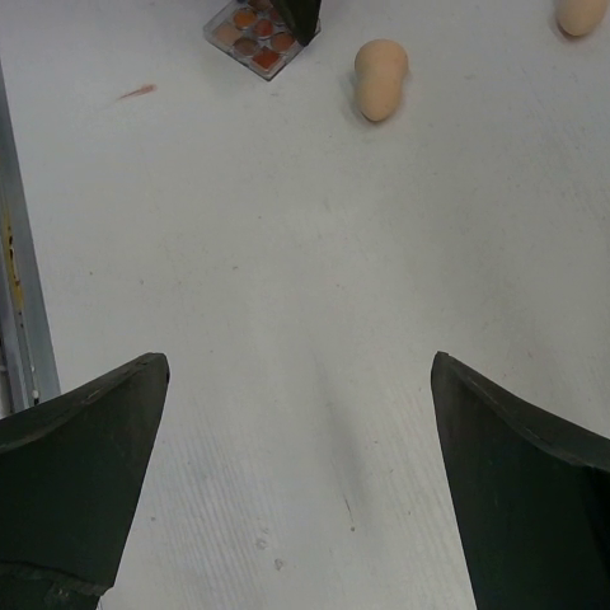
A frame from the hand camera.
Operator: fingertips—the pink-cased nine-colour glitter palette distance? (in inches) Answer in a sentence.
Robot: Measured at the fingertips, my distance to the pink-cased nine-colour glitter palette is 13.9 inches.
